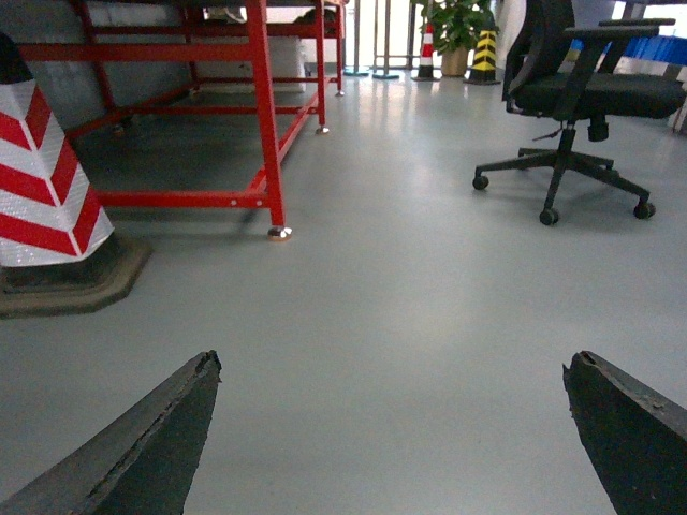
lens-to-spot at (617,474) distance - 0.083 m.
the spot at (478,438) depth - 0.760 m.
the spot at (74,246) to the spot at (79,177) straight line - 0.187 m.
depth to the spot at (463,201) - 1.689 m.
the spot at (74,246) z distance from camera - 1.066 m.
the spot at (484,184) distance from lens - 1.789 m.
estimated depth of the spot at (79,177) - 1.110 m.
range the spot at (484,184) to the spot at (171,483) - 1.849 m.
